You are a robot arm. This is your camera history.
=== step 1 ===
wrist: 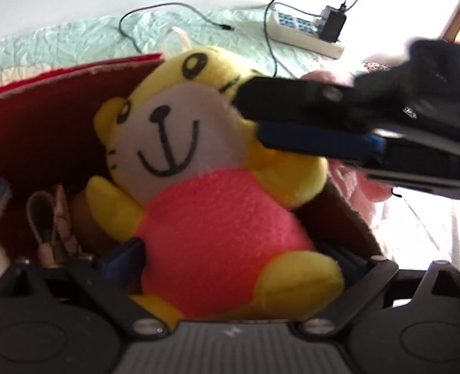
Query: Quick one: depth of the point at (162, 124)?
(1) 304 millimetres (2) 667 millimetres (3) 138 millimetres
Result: 3
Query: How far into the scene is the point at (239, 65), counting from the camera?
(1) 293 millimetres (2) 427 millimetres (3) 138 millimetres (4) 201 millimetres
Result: 3
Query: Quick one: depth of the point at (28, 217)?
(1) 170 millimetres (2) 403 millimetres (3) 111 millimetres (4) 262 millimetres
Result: 1
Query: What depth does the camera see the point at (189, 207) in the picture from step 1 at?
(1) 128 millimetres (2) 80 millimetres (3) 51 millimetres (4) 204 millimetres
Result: 1
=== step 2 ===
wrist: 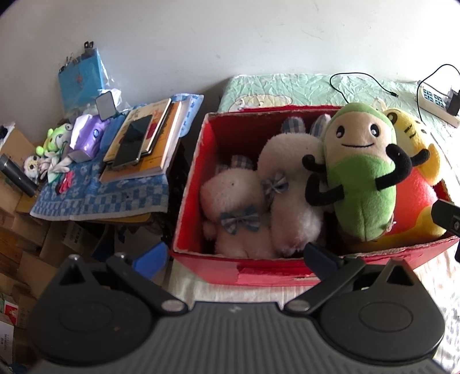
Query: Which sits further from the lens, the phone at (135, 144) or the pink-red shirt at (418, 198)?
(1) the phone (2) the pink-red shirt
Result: 1
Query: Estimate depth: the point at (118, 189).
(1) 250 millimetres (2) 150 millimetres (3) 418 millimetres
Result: 3
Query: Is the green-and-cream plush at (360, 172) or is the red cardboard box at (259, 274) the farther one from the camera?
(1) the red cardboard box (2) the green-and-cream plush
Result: 1
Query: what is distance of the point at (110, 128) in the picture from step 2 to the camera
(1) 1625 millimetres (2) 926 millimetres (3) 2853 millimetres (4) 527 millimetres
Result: 4
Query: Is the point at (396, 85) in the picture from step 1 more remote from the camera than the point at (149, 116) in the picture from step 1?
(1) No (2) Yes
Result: 1
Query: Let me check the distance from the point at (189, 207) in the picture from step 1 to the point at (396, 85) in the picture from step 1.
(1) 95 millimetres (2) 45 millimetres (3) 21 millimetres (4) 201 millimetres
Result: 1
